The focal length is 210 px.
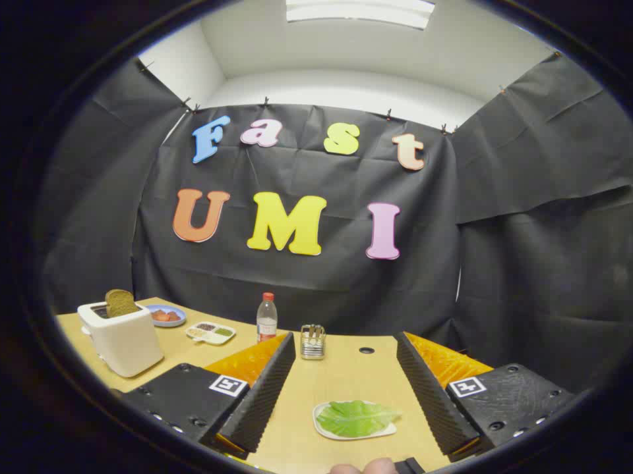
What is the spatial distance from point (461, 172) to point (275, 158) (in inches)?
40.47

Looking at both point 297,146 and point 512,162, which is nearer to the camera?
point 512,162

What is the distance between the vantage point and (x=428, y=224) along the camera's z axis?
969 mm

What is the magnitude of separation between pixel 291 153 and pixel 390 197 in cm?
58.9

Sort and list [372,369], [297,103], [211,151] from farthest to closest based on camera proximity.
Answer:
[297,103] > [211,151] > [372,369]

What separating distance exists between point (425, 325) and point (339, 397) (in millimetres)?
762

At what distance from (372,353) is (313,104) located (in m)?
1.570

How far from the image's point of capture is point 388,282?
0.965m

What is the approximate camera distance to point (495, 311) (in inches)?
22.55

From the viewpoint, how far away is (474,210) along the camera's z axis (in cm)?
81.4

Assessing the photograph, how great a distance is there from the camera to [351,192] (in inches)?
40.59

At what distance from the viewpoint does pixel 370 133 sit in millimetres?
1068

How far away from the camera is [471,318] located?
71.3cm

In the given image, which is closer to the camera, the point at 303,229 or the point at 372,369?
the point at 372,369

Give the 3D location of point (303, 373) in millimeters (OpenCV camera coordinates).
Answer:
(-56, 418, 456)

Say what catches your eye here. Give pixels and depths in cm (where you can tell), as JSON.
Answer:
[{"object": "small white divided dish", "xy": [211, 332], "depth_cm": 61.0}, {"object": "green leaf", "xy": [356, 417]}, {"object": "blue plate", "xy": [166, 315]}, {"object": "small glass holder", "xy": [312, 341]}, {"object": "small white tray", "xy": [324, 428]}, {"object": "white toaster", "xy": [122, 339]}]

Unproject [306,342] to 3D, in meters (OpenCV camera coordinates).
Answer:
(-0.044, 0.371, 0.580)

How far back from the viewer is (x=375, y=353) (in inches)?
23.04
